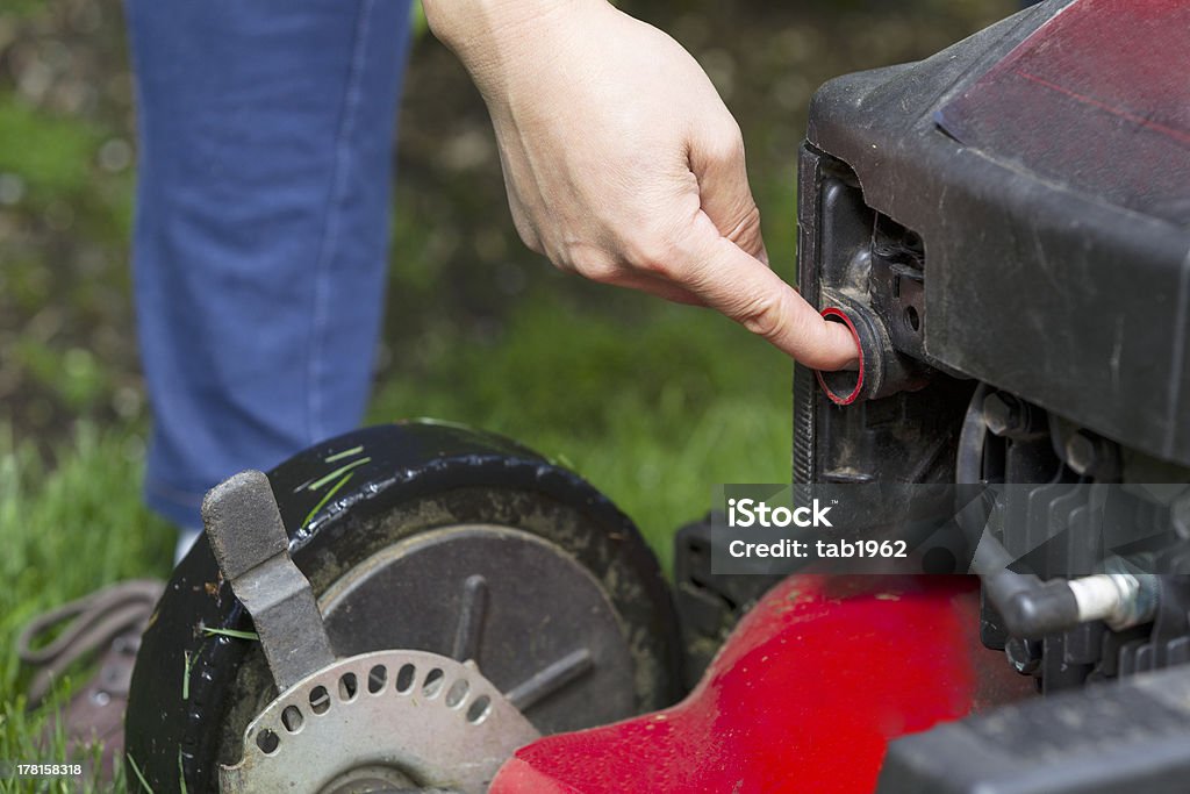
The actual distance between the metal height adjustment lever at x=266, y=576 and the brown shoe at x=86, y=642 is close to 32.2 centimetres.
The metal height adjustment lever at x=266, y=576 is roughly 2.9 centimetres across.
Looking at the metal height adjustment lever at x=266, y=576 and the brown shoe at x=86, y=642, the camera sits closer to the metal height adjustment lever.
